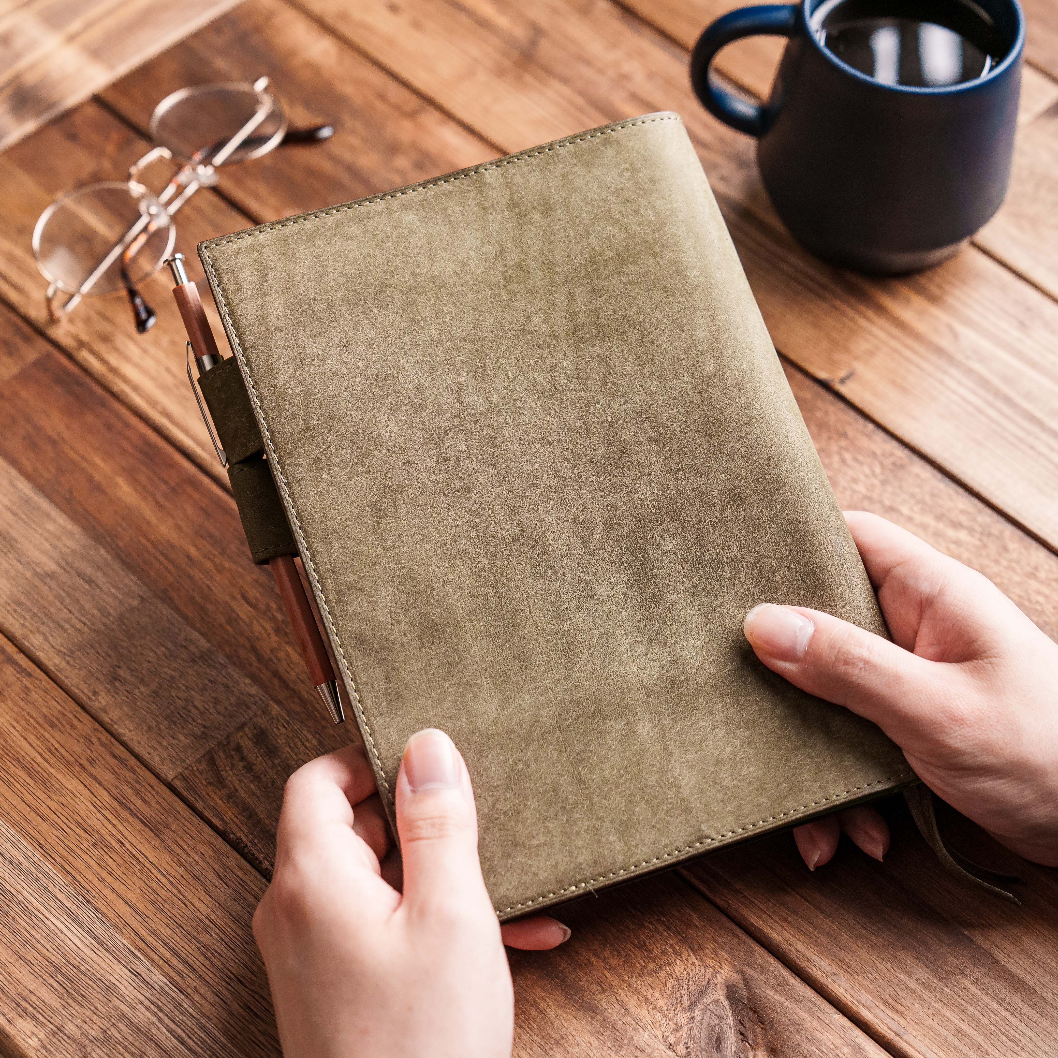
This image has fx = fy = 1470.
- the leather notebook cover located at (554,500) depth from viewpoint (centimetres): 41.7
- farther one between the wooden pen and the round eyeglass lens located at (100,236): round eyeglass lens
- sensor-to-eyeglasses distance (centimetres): 54.2
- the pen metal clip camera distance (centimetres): 47.5
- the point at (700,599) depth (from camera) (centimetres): 41.6
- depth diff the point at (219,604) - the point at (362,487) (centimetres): 6.7
